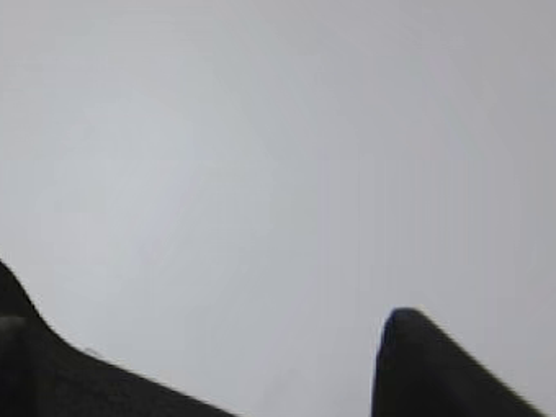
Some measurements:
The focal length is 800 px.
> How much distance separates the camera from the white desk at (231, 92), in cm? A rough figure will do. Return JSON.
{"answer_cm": 35}
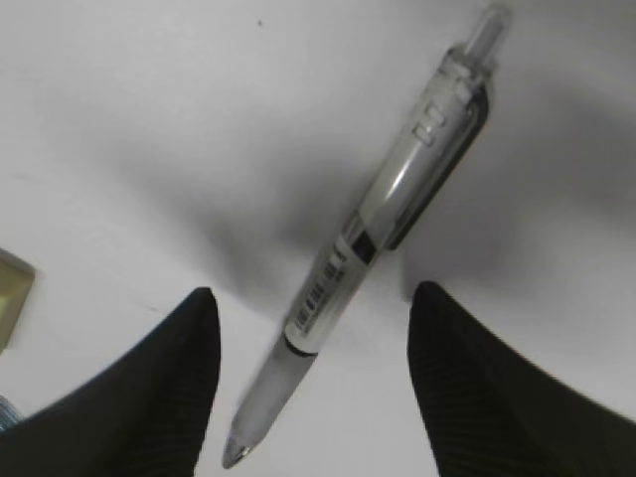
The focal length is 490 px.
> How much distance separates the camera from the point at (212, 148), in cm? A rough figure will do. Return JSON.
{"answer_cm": 12}
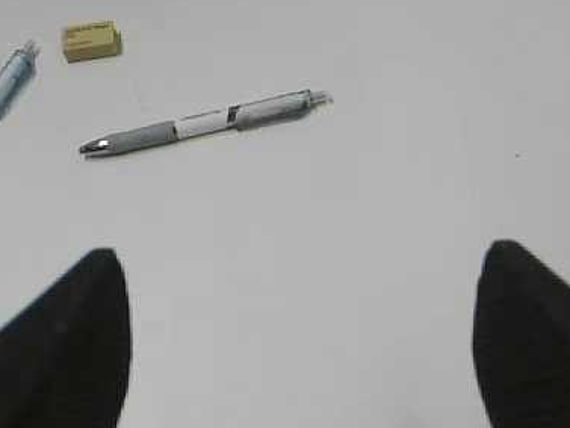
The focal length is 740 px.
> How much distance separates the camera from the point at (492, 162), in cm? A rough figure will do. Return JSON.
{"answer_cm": 41}
